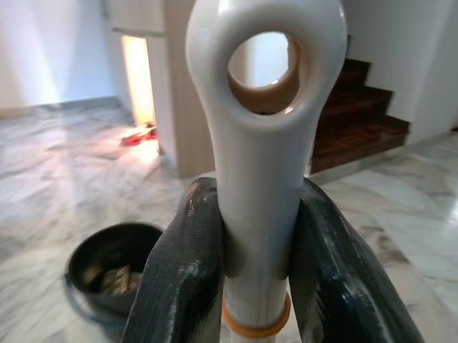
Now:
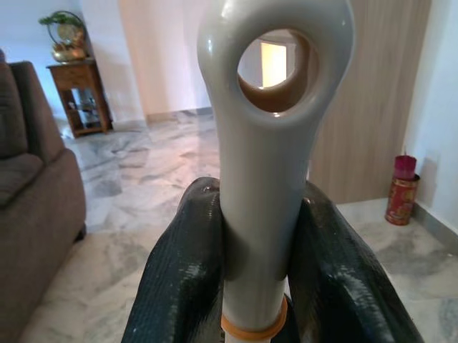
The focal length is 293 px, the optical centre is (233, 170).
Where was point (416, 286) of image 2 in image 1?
hidden
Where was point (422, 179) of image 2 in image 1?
hidden
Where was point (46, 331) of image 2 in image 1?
out of view
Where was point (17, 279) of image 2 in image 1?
out of view
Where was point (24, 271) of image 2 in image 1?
out of view
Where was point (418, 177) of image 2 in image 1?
hidden
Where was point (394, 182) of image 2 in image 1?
hidden
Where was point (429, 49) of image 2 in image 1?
[251, 47]
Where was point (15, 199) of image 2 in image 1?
out of view
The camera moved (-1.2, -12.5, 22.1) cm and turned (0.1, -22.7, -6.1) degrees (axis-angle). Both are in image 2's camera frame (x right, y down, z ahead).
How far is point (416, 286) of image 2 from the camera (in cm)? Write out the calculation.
Match in image 1: hidden, so can't triangulate
Estimated depth ≈ 98.5 cm
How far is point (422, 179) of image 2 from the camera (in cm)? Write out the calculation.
Match in image 1: hidden, so can't triangulate
Estimated depth ≈ 122.0 cm
